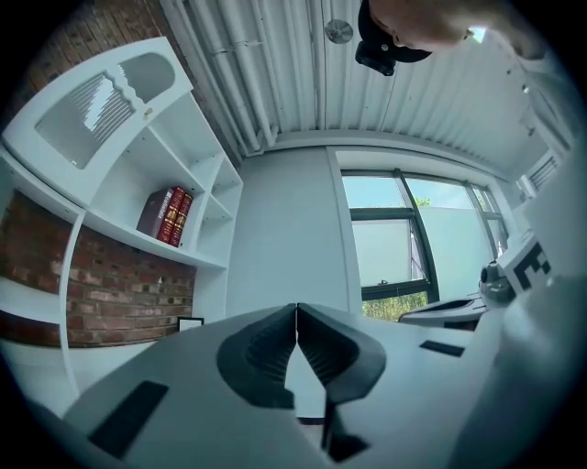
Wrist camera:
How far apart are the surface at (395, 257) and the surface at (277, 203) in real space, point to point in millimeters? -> about 1354 millimeters
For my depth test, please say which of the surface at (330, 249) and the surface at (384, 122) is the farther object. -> the surface at (384, 122)
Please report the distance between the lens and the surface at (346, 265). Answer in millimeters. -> about 962 millimeters
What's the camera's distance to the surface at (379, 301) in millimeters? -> about 1103 millimeters
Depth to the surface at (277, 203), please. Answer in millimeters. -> about 1224 millimeters
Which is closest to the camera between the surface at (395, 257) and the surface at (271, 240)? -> the surface at (271, 240)
